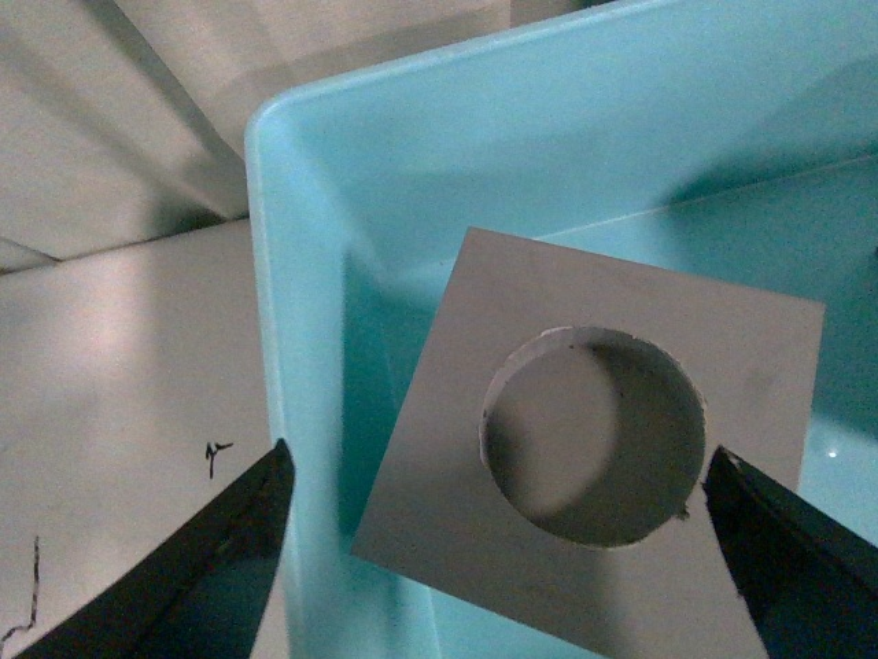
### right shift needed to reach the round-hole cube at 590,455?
Yes.

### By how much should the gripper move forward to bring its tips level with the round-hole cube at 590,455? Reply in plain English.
In the gripper's forward direction, the gap from the tips to the round-hole cube at 590,455 measures 0.8 in.

